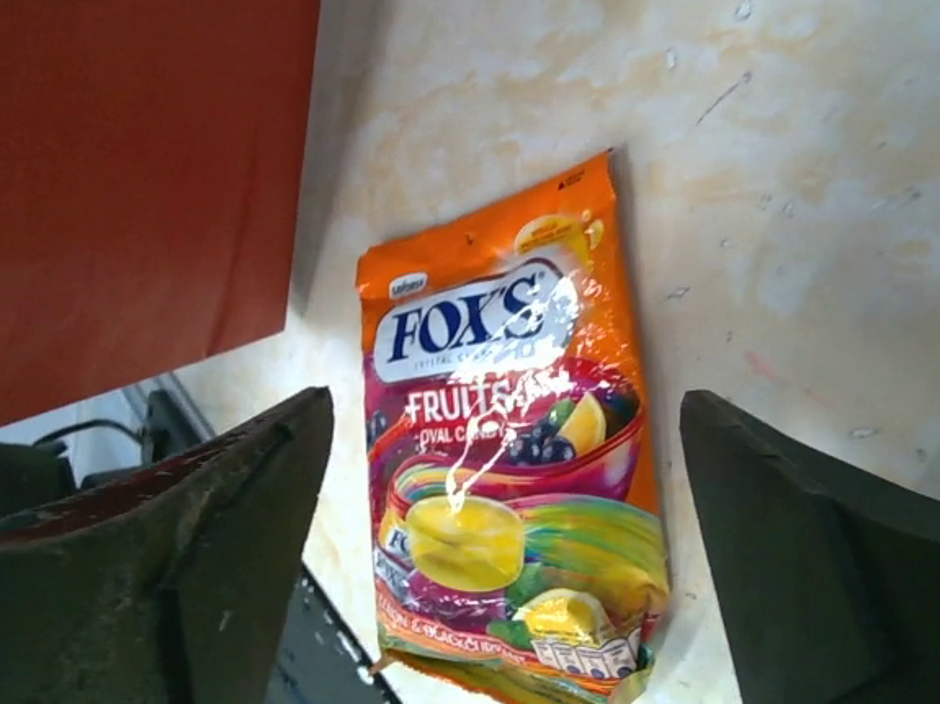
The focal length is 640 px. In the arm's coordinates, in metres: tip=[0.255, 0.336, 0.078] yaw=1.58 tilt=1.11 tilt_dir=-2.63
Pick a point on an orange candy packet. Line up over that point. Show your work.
Orange candy packet: at (520, 580)
Spot straight below the gripper: (636, 390)
Offset right in the image ~ -0.031 m
Offset up in the image ~ -0.060 m
Image right, in the arm's axes = (cos(yaw), sin(yaw)) = (cos(1.58), sin(1.58)) = (-0.009, 1.000)
Image up, in the arm's axes = (-sin(yaw), cos(yaw)) = (-1.000, -0.009)
Move = offset right * image right + offset up * image up = -0.031 * (-0.009, 1.000) + (-0.060) * (-1.000, -0.009) = (0.060, -0.030) m
New position = tip + move = (0.255, 0.336) + (0.060, -0.030) = (0.315, 0.306) m
Length of the move = sqrt(0.060**2 + (-0.030)**2) = 0.067 m
Lined up already (within 0.02 m)? 0.067 >= 0.02, so no
